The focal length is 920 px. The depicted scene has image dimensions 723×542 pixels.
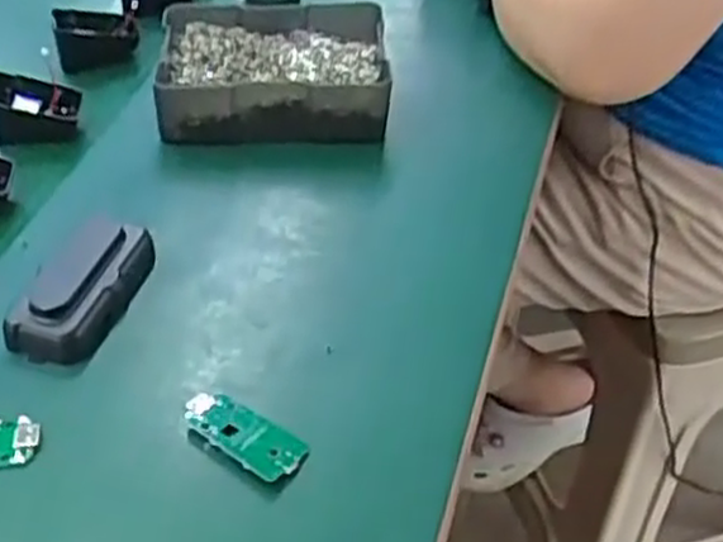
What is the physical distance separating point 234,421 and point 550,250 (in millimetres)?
459

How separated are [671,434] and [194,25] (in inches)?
23.01

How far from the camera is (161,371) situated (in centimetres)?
48.8

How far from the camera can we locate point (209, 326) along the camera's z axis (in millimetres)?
514

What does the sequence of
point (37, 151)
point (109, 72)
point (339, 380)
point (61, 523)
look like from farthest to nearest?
point (109, 72), point (37, 151), point (339, 380), point (61, 523)

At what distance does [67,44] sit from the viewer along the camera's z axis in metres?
0.730

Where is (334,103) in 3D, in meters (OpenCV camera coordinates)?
(-0.020, -0.111, 0.633)

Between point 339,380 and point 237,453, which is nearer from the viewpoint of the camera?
point 237,453

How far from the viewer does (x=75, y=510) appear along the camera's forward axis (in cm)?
42.0

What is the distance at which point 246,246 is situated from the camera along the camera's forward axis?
567 mm

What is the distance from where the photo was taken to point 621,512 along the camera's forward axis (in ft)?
3.270

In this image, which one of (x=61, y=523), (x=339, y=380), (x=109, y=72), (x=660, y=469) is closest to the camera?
(x=61, y=523)

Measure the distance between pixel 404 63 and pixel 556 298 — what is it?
0.288 meters

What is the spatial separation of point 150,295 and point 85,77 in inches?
11.53

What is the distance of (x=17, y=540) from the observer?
401mm

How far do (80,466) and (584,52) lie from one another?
0.451 meters

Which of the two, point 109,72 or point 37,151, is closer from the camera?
point 37,151

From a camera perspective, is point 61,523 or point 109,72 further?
point 109,72

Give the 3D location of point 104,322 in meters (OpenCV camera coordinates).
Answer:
(-0.143, 0.028, 0.497)

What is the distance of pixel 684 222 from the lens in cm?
82.3

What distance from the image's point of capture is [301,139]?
2.155ft

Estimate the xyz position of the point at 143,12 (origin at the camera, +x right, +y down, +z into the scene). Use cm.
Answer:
(-18.2, -21.4, 76.4)

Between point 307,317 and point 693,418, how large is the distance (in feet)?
1.766
